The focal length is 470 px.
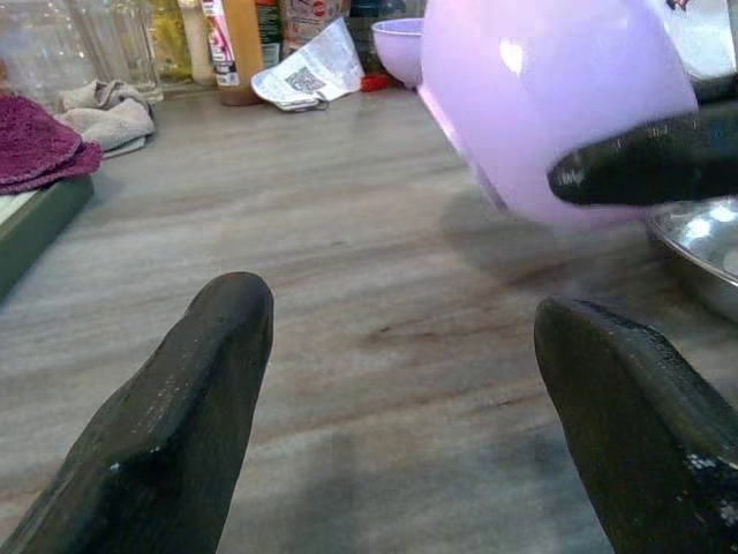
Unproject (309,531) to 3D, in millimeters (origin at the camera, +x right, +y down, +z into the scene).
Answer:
(-18, 70, 127)

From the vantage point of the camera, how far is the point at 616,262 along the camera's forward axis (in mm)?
229

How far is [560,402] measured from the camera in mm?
92

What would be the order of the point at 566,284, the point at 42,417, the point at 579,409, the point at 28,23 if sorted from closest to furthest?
the point at 579,409, the point at 42,417, the point at 566,284, the point at 28,23

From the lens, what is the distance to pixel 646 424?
0.210 feet

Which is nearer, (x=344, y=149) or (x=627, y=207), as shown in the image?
(x=627, y=207)

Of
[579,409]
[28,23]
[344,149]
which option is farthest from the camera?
[28,23]

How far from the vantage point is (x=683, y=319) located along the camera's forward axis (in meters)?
0.19

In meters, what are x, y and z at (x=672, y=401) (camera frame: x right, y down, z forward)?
(0.040, 0.017, 0.062)

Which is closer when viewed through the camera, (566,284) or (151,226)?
(566,284)

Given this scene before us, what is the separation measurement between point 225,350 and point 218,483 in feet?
0.07

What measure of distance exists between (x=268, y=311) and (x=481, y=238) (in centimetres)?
17.6

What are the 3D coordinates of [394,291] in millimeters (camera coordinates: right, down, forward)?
(10, 8, 216)

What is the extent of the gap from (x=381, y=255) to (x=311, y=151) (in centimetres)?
16.8

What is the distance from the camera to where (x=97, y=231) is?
27.4 centimetres

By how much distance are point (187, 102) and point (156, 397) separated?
524 millimetres

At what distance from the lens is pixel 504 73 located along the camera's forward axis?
0.484 ft

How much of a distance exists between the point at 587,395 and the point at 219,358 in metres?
0.06

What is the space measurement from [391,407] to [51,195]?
24.1cm

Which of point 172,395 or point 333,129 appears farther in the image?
point 333,129

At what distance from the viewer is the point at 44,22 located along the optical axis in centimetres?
49.3

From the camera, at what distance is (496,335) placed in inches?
7.46

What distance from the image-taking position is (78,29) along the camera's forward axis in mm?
465
